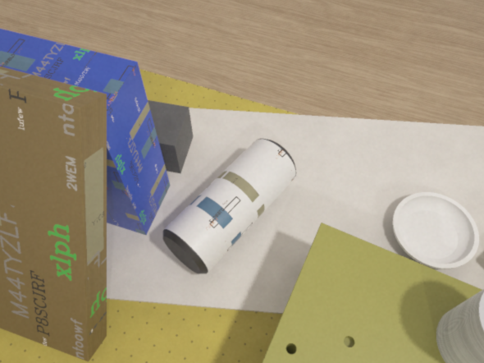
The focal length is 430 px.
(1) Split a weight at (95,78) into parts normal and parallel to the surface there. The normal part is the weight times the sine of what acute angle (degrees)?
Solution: Roughly 90°.
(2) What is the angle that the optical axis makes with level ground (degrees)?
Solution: Roughly 59°.
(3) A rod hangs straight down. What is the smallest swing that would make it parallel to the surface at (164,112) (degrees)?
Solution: Roughly 90°.
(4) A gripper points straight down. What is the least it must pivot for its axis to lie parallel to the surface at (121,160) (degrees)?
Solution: Roughly 0°.
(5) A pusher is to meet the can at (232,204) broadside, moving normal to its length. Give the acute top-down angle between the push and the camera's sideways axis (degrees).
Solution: Roughly 40°.
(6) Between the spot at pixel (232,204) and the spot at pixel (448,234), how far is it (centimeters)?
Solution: Roughly 21 cm.
